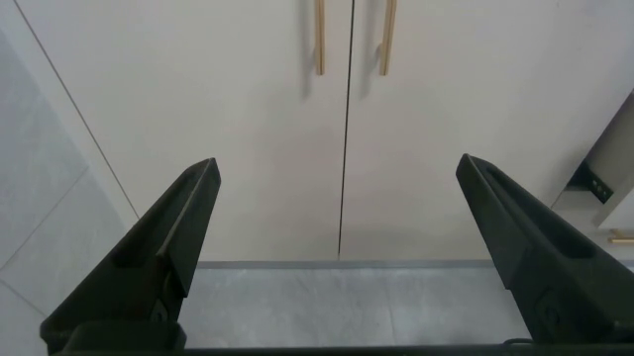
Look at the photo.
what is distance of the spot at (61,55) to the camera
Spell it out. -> Four hundred six millimetres
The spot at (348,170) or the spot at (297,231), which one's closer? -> The spot at (348,170)
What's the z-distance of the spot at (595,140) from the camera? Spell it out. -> Four hundred ninety-five millimetres
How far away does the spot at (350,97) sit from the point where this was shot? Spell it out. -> Four hundred forty-seven millimetres
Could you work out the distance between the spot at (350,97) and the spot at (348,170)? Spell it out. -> One hundred thirty-five millimetres
